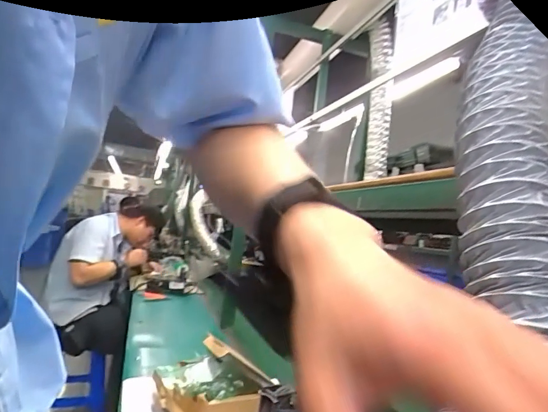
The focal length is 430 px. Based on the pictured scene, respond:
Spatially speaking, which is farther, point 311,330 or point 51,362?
point 51,362

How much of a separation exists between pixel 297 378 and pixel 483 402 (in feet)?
0.24

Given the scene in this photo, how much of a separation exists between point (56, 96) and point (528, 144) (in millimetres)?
366

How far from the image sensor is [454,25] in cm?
90.5

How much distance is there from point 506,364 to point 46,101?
21.7 centimetres

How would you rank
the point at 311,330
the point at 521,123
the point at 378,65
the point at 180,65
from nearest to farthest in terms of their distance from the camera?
1. the point at 311,330
2. the point at 180,65
3. the point at 521,123
4. the point at 378,65

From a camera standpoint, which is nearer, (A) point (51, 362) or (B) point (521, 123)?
(B) point (521, 123)

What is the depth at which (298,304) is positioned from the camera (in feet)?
0.69

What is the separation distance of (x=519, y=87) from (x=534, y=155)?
0.283 feet

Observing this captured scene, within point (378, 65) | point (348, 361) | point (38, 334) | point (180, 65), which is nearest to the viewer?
point (348, 361)

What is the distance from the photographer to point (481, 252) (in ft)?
1.13

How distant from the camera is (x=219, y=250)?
2456mm

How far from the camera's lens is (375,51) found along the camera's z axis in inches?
67.14

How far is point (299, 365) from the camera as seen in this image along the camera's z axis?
0.19m

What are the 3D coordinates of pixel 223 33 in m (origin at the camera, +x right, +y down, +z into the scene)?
(-0.037, -0.126, 0.315)

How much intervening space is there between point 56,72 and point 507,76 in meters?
0.41

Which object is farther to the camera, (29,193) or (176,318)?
(176,318)

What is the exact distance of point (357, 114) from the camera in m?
2.40

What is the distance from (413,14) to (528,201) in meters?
0.84

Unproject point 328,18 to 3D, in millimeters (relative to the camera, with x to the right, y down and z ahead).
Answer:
(218, -747, 1716)

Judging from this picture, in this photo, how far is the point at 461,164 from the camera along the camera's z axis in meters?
0.41

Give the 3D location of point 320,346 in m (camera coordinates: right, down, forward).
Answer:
(0.020, 0.060, 0.183)

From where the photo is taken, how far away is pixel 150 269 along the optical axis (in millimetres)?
2496
